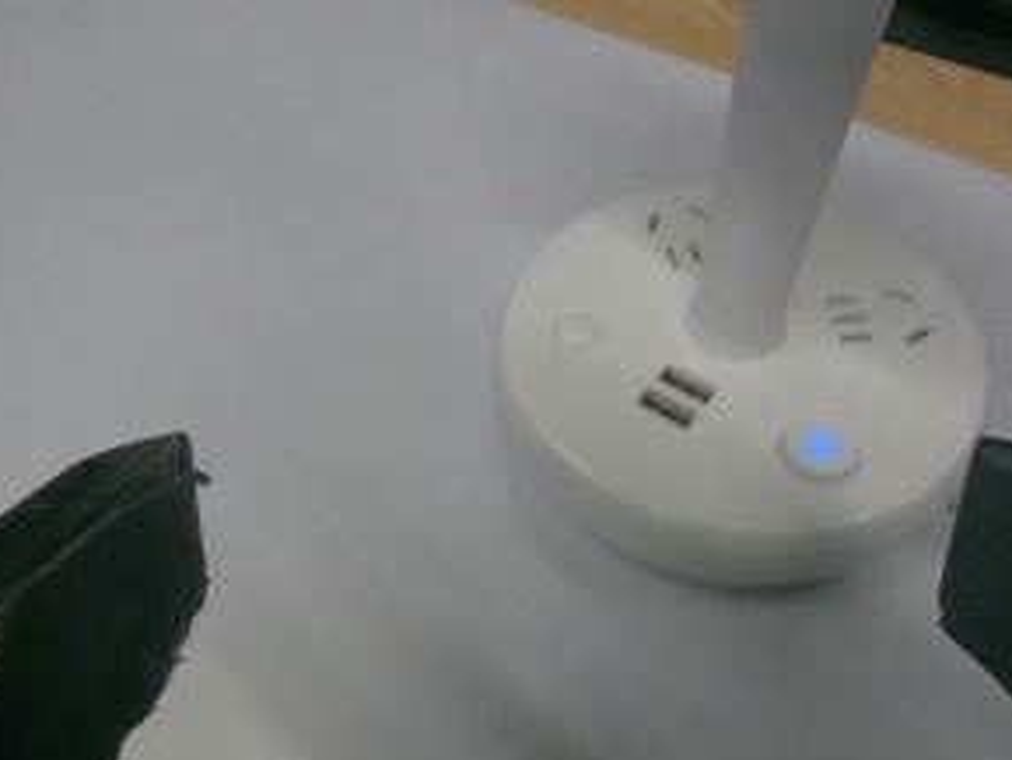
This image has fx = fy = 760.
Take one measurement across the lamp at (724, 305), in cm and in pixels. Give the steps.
Real span ≈ 11.4 cm
Edges: (497, 366), (917, 255)
Span in the image = √((917 - 497)² + (366 - 255)²) = 434 px
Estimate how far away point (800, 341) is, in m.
0.180
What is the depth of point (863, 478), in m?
0.158
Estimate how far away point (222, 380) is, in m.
0.226
